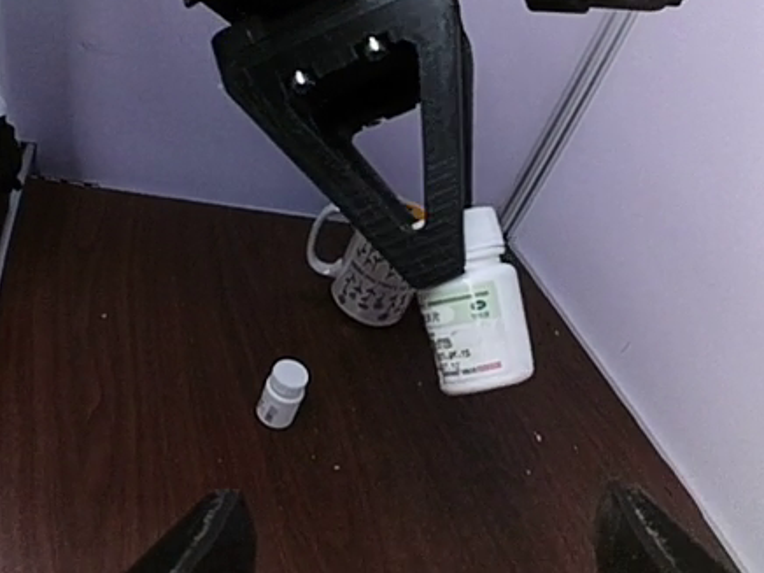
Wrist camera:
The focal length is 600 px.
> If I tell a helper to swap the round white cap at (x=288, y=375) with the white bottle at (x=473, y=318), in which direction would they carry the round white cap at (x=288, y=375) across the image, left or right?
right
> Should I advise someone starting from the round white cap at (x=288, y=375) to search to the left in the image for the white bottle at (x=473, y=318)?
no
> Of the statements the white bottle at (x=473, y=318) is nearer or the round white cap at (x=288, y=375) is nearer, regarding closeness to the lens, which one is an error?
the round white cap is nearer
